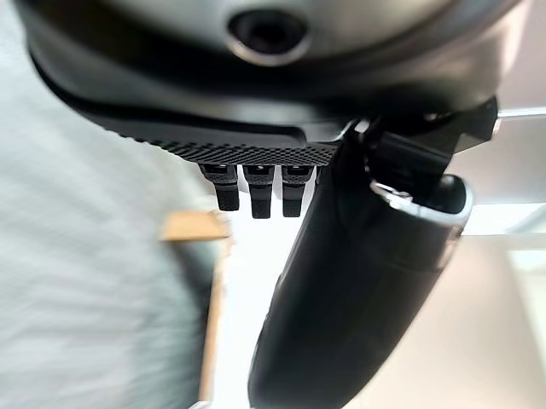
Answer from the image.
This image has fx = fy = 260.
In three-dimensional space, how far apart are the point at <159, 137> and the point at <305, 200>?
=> The distance of the point at <159, 137> from the point at <305, 200> is about 11.4 centimeters.
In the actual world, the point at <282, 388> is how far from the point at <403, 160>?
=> A string stretched from the point at <282, 388> to the point at <403, 160> would measure 7.2 centimeters.
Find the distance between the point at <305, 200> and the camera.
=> The camera depth at the point at <305, 200> is 16.9 centimeters.
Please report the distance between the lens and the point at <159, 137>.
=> The point at <159, 137> sits 6.5 centimeters from the camera.
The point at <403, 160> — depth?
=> In camera coordinates, the point at <403, 160> has a depth of 5.9 centimeters.
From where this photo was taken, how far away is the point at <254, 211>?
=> In this image, the depth of the point at <254, 211> is roughly 19.0 centimeters.
